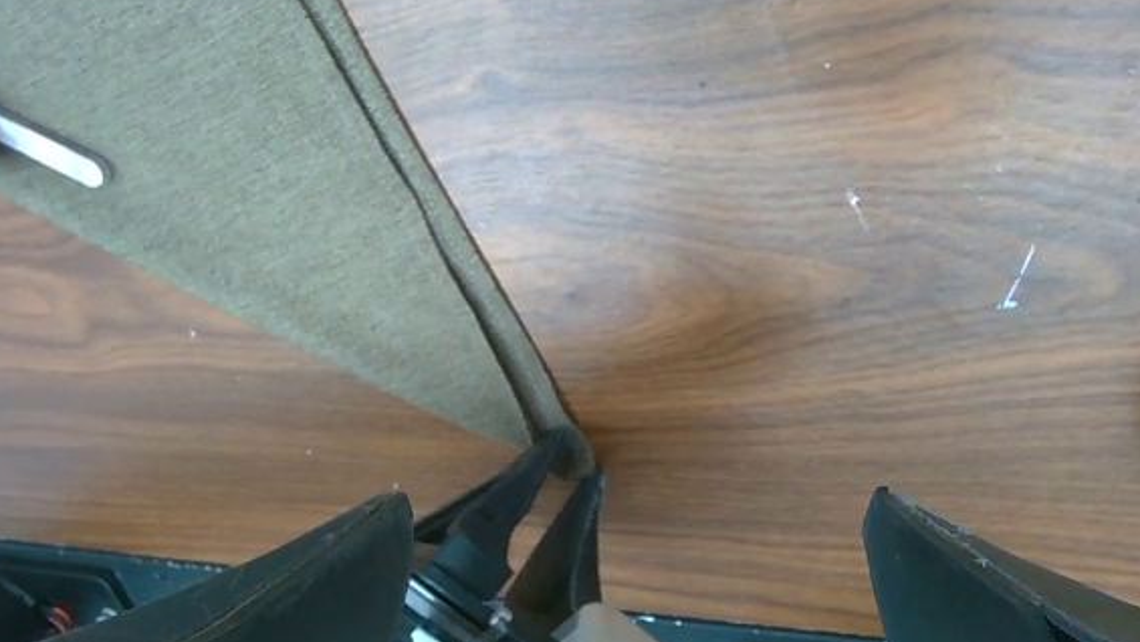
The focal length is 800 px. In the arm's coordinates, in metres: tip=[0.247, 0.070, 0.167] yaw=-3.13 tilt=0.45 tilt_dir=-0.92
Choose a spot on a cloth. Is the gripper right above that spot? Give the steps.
Cloth: pixel (186, 45)
Where the gripper would land: (764, 246)
Error right in the picture ≈ -0.226 m
Error up in the picture ≈ 0.061 m
Picture right, in the arm's axes = (cos(yaw), sin(yaw)) = (cos(-3.13), sin(-3.13)) = (-1.000, -0.012)
Picture up, in the arm's axes = (-sin(yaw), cos(yaw)) = (0.012, -1.000)
Move = error right × picture right + error up × picture up = -0.226 × (-1.000, -0.012) + 0.061 × (0.012, -1.000) = (0.227, -0.058) m
Goal = tip + move = (0.247, 0.070) + (0.227, -0.058) = (0.474, 0.012) m
Length of the move = √(0.227² + (-0.058)²) = 0.234 m
Lined up (within 0.02 m)? 0.234 ≥ 0.02, so no
